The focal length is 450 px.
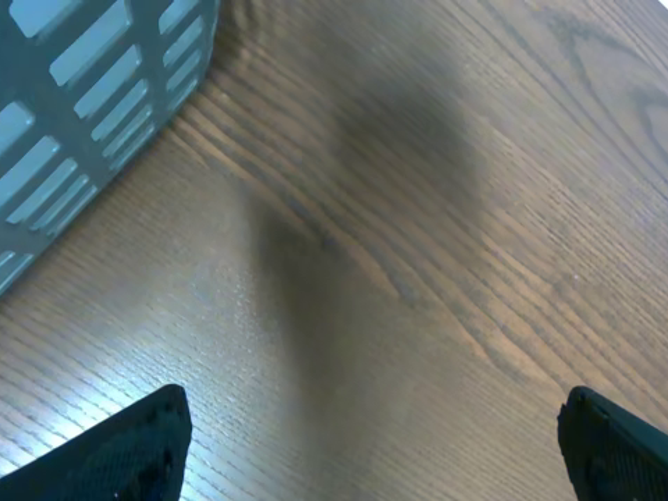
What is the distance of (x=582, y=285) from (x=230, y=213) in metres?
0.245

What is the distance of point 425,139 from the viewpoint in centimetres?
29.8

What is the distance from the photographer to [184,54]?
178 mm

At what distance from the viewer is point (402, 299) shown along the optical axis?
0.277 meters

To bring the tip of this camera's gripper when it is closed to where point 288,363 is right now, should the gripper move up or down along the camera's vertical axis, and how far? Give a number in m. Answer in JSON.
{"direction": "down", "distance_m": 0.030}

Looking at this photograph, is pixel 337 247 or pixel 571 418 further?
pixel 337 247

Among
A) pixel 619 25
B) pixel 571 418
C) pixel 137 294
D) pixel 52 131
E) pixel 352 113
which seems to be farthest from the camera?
pixel 619 25

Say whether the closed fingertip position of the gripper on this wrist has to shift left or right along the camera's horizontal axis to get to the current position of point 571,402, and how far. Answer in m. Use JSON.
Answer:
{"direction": "right", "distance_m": 0.041}

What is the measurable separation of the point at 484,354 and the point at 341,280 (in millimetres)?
105

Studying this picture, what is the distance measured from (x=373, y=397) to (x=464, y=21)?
0.268m

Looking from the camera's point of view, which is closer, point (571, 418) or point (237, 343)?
point (571, 418)

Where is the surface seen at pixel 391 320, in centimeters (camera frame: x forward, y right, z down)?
(27.4, 3.5, 4.3)

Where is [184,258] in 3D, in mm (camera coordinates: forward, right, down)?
(254, -81, 4)

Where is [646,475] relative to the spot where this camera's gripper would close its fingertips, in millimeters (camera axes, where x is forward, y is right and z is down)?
(-33, 38, -1)

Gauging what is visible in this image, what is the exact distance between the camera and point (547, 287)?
11.89 inches

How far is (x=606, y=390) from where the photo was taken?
30.0 cm

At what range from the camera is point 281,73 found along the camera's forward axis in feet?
0.927

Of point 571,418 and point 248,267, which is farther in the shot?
point 248,267

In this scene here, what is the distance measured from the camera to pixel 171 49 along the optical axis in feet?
0.536

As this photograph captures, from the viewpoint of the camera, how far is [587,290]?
310mm

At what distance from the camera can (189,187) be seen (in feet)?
0.852

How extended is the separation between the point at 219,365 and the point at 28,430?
9.0 cm

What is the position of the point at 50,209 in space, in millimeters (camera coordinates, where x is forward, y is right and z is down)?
(169, -101, -15)

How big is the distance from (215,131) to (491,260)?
19.2 cm

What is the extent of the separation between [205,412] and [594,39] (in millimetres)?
393

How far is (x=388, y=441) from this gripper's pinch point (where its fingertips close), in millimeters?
187

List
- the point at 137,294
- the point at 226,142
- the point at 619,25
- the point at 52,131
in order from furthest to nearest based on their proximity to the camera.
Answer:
1. the point at 619,25
2. the point at 226,142
3. the point at 137,294
4. the point at 52,131
